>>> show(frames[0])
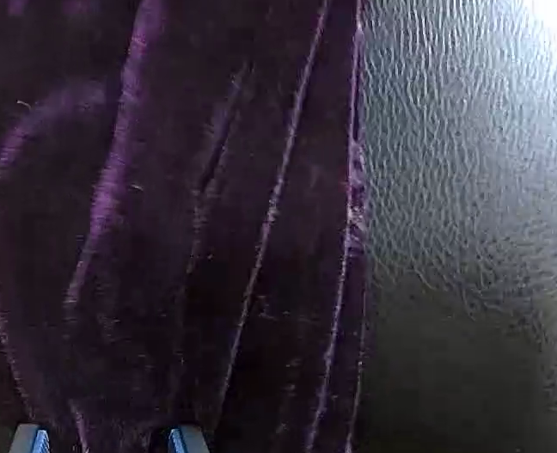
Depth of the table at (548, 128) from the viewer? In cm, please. 11.8 centimetres
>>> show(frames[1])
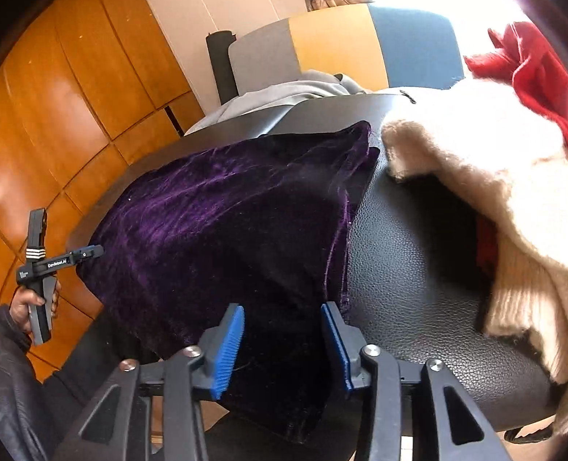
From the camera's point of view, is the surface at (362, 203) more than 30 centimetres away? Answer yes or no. no
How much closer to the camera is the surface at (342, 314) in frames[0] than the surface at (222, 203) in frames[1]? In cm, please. 8.3 centimetres
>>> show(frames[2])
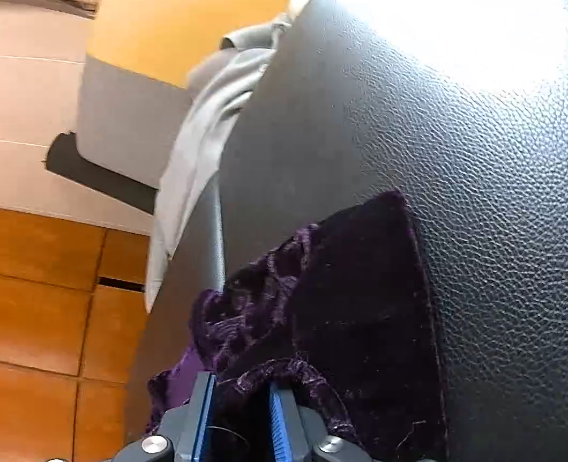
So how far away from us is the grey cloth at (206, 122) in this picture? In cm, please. 66.4 centimetres
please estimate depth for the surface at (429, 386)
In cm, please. 9.6 centimetres
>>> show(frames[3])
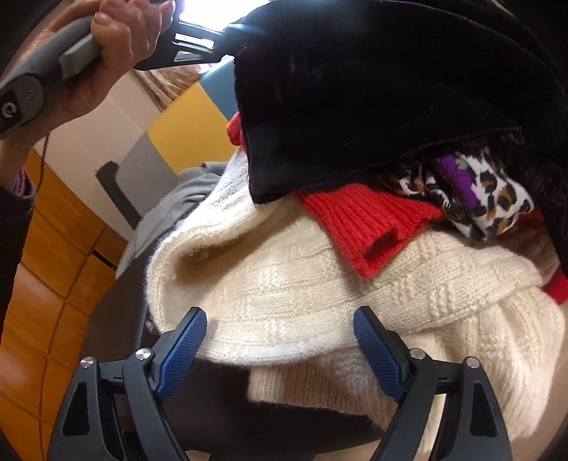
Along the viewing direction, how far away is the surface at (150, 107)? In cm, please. 93.3 centimetres
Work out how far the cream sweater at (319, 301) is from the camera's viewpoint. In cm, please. 11.3 centimetres
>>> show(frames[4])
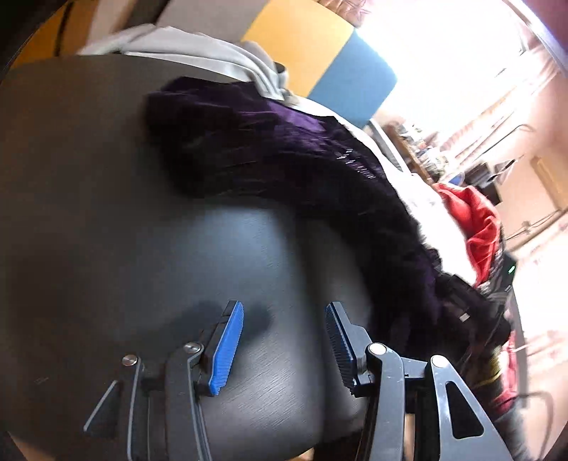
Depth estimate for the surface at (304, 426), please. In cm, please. 10.1 centimetres
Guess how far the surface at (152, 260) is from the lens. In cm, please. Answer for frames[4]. 11.4 centimetres
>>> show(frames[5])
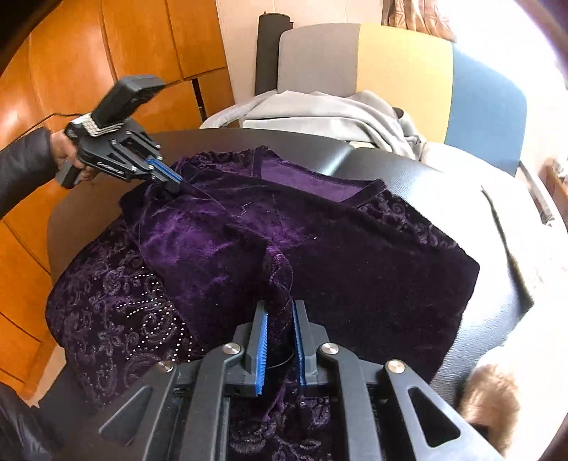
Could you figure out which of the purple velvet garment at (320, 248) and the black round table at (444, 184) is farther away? the black round table
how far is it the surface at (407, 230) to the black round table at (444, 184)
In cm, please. 17.1 centimetres
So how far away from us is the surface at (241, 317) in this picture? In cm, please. 16.1 centimetres
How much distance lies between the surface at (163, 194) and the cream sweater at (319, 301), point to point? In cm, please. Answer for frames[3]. 122.4 centimetres
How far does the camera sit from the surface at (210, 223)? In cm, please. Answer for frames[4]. 14.6 centimetres
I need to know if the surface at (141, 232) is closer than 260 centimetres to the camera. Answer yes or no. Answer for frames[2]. yes
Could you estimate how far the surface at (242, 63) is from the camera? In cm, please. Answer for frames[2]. 63.2 centimetres
